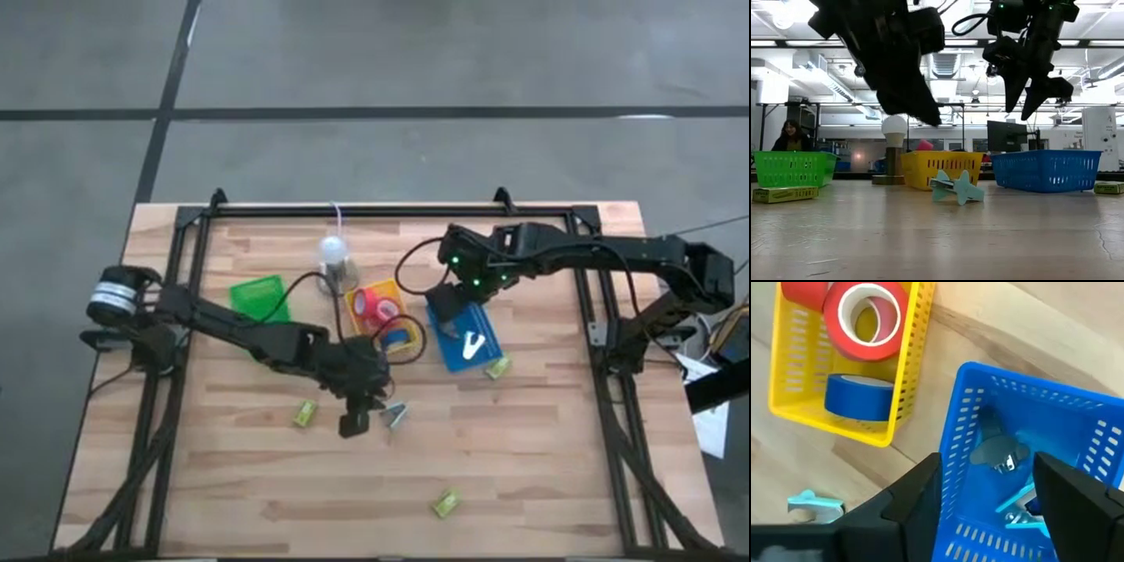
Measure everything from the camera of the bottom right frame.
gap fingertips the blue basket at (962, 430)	0.100 m
